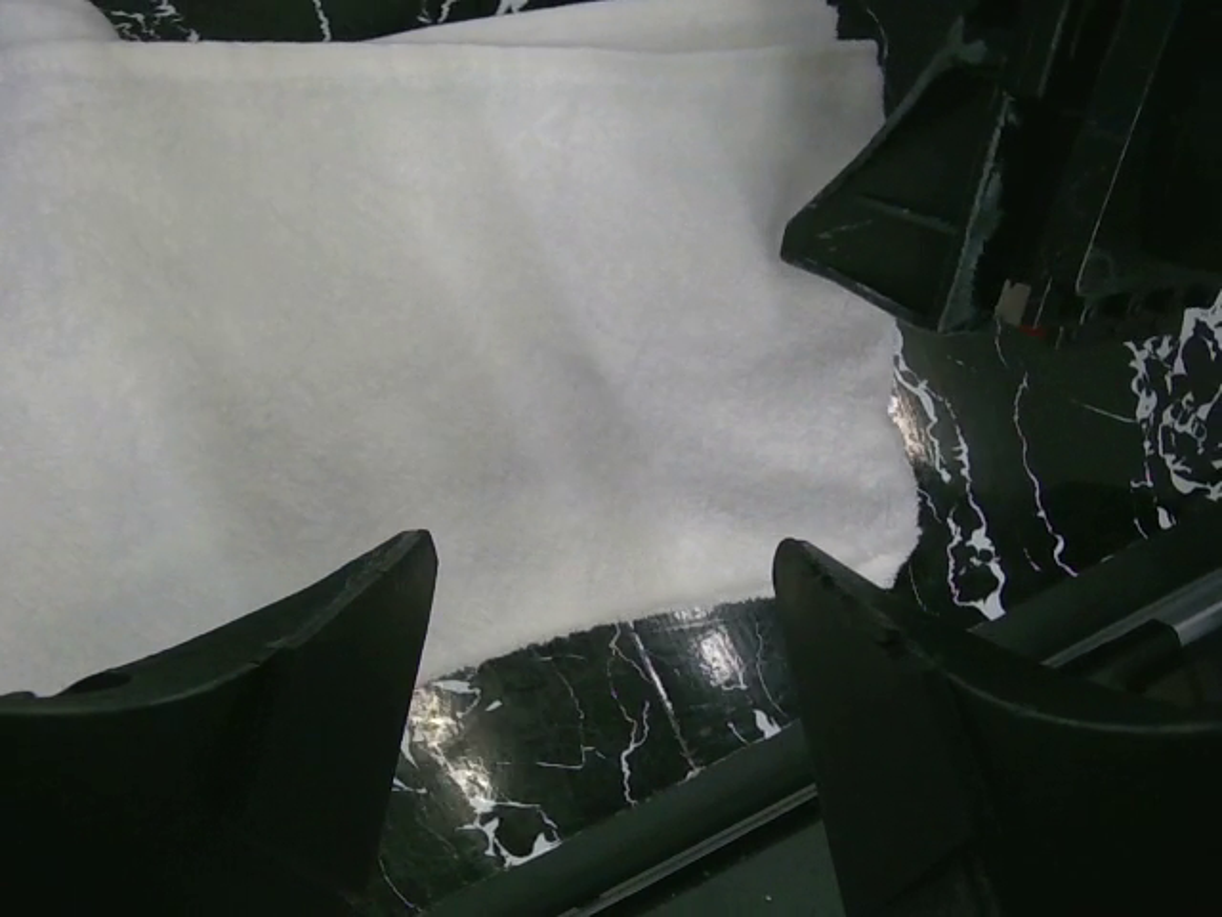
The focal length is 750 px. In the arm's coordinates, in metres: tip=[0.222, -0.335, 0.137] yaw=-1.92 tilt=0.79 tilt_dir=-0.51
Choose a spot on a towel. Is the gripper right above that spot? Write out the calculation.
Towel: at (337, 297)
Spot straight below the gripper: (561, 496)
Error right in the picture ~ -0.069 m
Error up in the picture ~ 0.062 m
Picture right, in the arm's axes = (cos(yaw), sin(yaw)) = (cos(-1.92), sin(-1.92)) = (-0.342, -0.940)
Picture up, in the arm's axes = (-sin(yaw), cos(yaw)) = (0.940, -0.342)
Move = error right * picture right + error up * picture up = -0.069 * (-0.342, -0.940) + 0.062 * (0.940, -0.342) = (0.082, 0.044) m
Goal = tip + move = (0.222, -0.335) + (0.082, 0.044) = (0.304, -0.291) m
Length of the move = sqrt(0.082**2 + 0.044**2) = 0.093 m
Lined up (within 0.02 m)? 0.093 >= 0.02, so no
